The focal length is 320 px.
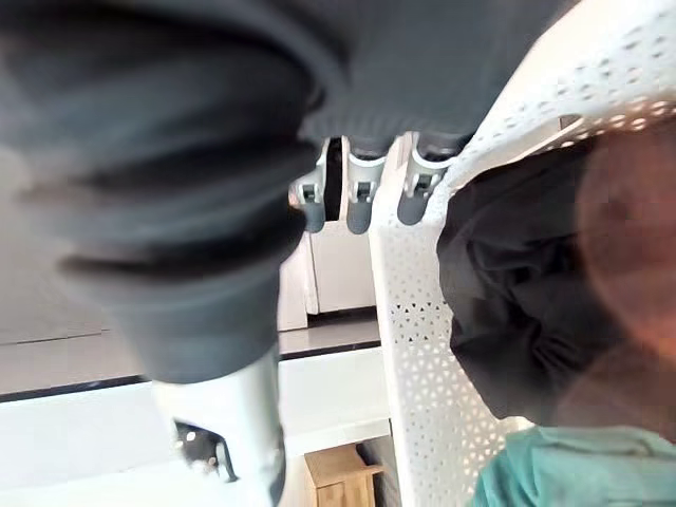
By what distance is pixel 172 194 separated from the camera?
4.6cm

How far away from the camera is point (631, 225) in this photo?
0.160m

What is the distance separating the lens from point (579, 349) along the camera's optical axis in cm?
17.9

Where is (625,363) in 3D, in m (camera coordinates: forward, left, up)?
(0.161, -0.152, -0.049)

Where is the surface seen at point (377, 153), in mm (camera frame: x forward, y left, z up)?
(128, -20, 46)

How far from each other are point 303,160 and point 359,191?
0.323 ft

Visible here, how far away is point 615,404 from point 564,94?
0.169 meters

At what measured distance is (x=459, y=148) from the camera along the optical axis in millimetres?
117

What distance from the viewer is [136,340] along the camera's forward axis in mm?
63

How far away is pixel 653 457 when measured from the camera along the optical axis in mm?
150

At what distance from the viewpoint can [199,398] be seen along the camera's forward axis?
73 mm

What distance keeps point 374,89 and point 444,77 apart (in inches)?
0.68

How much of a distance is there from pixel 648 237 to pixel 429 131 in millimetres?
144

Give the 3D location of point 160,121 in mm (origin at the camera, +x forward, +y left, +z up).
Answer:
(42, 22, 19)

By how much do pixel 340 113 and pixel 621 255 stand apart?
177 mm

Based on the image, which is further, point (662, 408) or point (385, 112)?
point (662, 408)

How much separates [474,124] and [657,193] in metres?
0.154

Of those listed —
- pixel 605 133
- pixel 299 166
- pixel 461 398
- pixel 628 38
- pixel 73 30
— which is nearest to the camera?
pixel 73 30

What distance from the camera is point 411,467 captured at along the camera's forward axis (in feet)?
1.049

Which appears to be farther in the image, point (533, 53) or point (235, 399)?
point (533, 53)

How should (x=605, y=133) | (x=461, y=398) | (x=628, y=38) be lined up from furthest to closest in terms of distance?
(x=461, y=398) > (x=605, y=133) > (x=628, y=38)

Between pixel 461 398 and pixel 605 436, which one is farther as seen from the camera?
pixel 461 398

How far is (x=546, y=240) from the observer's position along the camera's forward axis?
0.644 ft
